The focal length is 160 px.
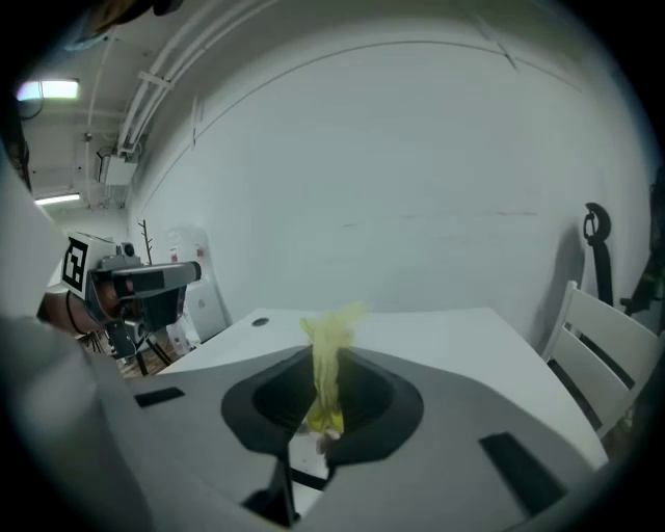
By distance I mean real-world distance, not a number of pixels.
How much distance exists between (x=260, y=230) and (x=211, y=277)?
686 mm

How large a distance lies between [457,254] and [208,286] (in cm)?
164.8

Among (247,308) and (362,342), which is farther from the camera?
(247,308)

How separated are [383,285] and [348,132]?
77.3 cm

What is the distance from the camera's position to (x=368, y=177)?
2.154 feet

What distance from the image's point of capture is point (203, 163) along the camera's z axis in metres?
0.927

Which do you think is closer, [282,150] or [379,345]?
[379,345]

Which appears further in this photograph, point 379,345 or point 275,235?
point 275,235

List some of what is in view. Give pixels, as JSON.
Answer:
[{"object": "cloth", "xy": [329, 358]}]

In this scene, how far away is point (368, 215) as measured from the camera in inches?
27.52

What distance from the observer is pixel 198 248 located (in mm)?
1043

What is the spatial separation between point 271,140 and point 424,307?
1235mm

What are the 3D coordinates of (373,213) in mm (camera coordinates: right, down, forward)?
(196, -248, 690)

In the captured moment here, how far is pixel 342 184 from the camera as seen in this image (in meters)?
0.699

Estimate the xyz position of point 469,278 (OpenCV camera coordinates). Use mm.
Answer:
(661, 56, 610)

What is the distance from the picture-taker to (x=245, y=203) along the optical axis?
0.882 metres

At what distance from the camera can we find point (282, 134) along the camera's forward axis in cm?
71.0

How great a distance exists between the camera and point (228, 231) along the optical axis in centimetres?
97.6
